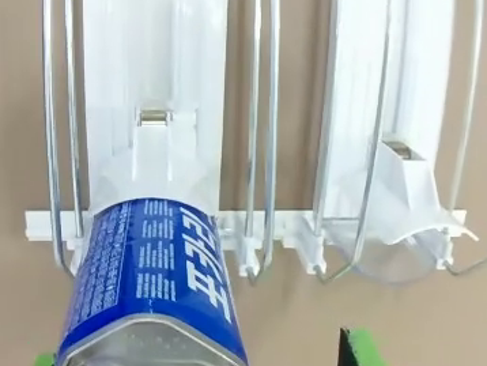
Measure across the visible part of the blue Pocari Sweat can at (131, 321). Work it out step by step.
True size ~ 4.9 cm
Endpoints: (70, 306), (244, 349)
Apparent size = sqrt((244 - 70)**2 + (349 - 306)**2) = 179 px
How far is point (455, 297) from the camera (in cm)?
29.2
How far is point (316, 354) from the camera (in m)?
0.30
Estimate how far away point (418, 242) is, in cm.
24.2
